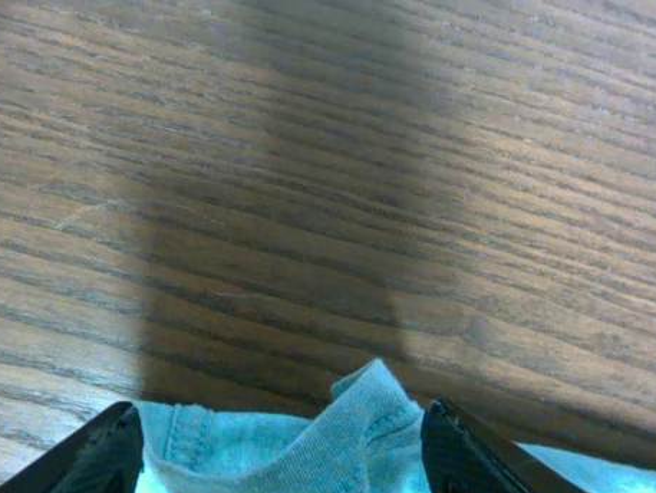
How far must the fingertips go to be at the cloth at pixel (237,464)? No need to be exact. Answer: I'd put it at 2 inches.
